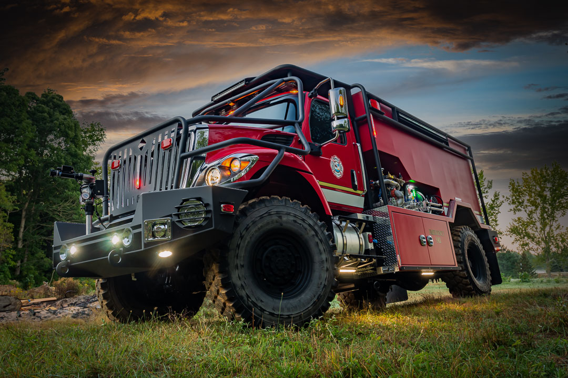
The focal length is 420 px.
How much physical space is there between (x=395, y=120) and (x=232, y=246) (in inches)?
190

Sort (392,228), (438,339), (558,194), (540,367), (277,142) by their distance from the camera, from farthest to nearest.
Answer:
(558,194), (392,228), (277,142), (438,339), (540,367)

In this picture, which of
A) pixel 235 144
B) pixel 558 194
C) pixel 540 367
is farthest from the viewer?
pixel 558 194

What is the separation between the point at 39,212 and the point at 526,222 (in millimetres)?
27724

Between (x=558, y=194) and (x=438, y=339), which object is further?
(x=558, y=194)

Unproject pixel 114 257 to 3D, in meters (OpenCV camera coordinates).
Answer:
(-1.52, 0.62, 3.75)

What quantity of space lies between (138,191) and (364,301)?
5.06 meters

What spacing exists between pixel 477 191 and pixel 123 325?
30.9 ft

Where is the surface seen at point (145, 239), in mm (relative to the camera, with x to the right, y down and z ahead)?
(-1182, 433, 3561)

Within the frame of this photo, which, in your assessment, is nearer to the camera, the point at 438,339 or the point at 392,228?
the point at 438,339

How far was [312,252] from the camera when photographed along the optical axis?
14.8ft

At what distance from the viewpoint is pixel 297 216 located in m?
4.51

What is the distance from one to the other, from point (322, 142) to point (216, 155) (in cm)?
201

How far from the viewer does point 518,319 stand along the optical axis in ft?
15.0

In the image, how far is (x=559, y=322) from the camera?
4086mm

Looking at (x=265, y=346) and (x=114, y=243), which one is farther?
(x=114, y=243)

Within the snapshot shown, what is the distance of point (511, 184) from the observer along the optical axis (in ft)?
80.3

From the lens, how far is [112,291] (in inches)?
201

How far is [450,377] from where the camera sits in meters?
2.51

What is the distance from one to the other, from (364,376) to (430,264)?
461 centimetres

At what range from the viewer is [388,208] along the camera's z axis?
6195mm

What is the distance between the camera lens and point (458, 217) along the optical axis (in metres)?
9.58

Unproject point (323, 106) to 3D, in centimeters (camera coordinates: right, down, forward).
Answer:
(59, -125, 630)
